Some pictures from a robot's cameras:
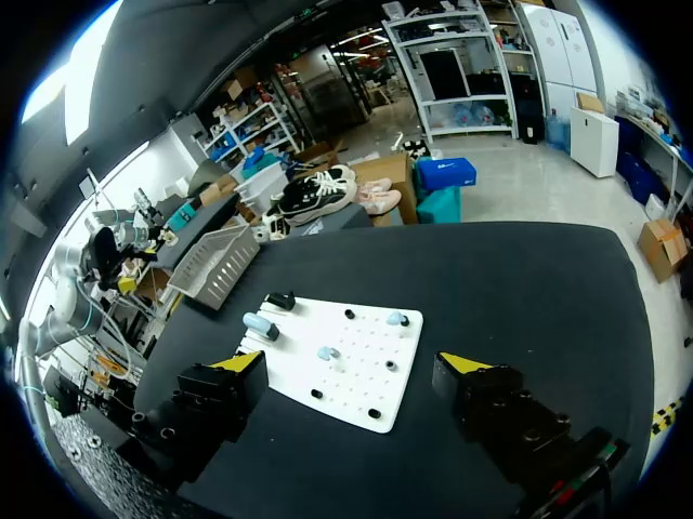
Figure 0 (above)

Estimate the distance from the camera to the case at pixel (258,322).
Approximately 326 mm.
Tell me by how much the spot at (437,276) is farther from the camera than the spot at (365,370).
Approximately 56 mm.
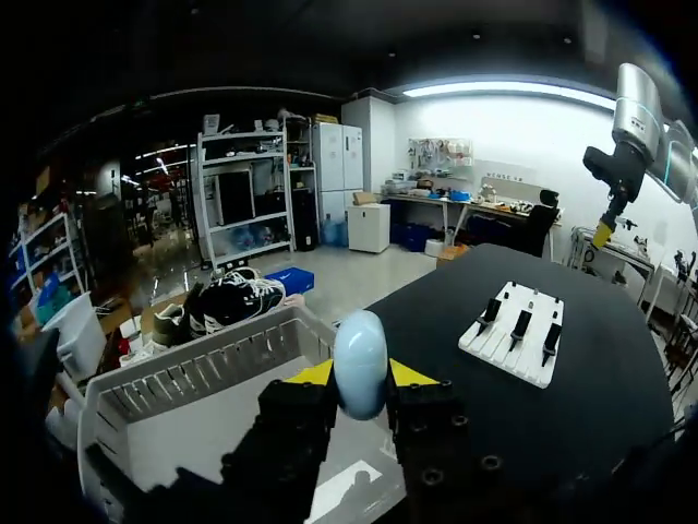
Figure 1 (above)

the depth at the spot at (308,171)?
Approximately 3079 mm.
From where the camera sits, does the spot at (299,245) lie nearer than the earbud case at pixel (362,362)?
No.
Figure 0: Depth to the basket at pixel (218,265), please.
Approximately 483 mm.
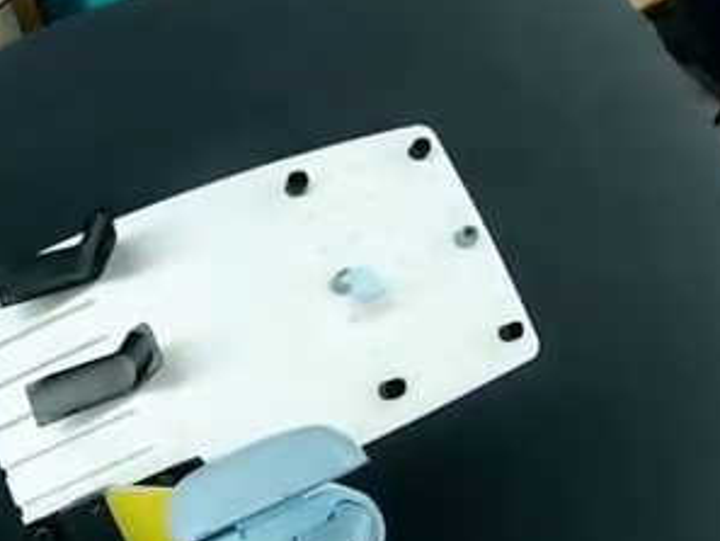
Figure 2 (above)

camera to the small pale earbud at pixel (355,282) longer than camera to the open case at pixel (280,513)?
Yes.
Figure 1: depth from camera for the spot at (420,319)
Approximately 387 mm.
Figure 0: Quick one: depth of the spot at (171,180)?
Approximately 3374 mm.
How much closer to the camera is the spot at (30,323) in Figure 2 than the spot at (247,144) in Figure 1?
2228 mm.
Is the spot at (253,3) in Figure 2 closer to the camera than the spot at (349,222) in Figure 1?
Yes.
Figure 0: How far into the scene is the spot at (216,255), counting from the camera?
Approximately 730 mm.
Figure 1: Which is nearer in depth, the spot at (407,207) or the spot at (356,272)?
The spot at (356,272).
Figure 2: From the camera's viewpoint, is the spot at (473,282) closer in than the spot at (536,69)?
Yes.
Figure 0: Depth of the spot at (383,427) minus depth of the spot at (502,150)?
Approximately -1613 mm.
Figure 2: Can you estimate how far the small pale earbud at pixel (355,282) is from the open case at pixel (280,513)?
Approximately 143 mm.
